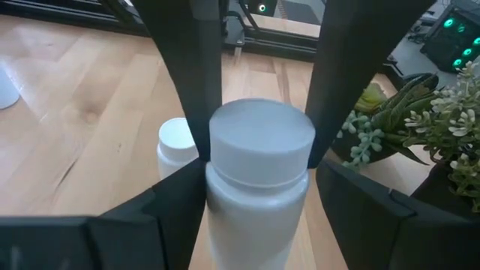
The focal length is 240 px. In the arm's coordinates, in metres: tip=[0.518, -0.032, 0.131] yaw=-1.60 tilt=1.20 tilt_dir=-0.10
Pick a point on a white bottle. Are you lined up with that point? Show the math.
White bottle: pixel (262, 131)
Going straight down, the gripper lands at: (263, 176)
Offset right in the picture ≈ -0.008 m
Offset up in the picture ≈ -0.007 m (measured parallel to the ground, though from here the point appears above the landing spot)
Picture right, in the arm's axes = (cos(yaw), sin(yaw)) = (cos(-1.60), sin(-1.60)) = (-0.029, -1.000)
Picture up, in the arm's axes = (-sin(yaw), cos(yaw)) = (1.000, -0.029)
Move = offset right · picture right + offset up · picture up = -0.008 · (-0.029, -1.000) + (-0.007) · (1.000, -0.029) = (-0.007, 0.008) m
Goal = tip + move = (0.518, -0.032) + (-0.007, 0.008) = (0.511, -0.024) m
Distance to move = √((-0.007)² + 0.008²) = 0.011 m
Lined up (within 0.02 m)? 0.011 < 0.02, so yes
